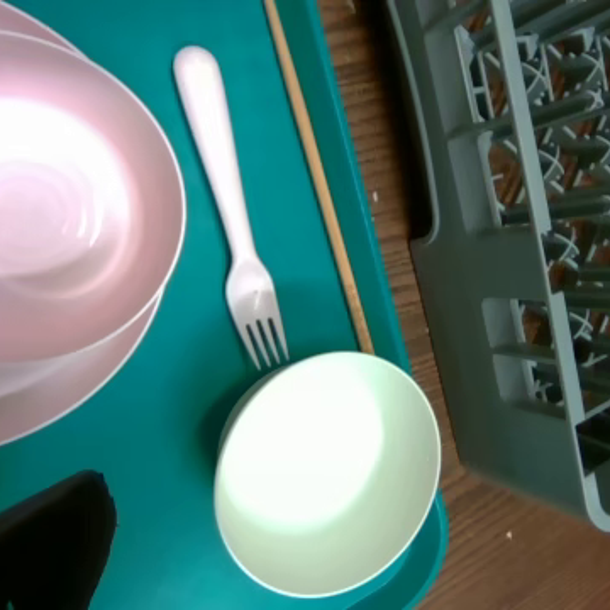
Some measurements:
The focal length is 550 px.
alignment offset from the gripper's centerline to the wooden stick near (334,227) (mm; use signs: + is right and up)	(-23, -23)
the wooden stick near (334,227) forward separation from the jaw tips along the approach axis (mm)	221
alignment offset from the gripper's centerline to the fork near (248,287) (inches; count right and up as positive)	(-2.5, -1.7)
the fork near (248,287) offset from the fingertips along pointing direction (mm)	184
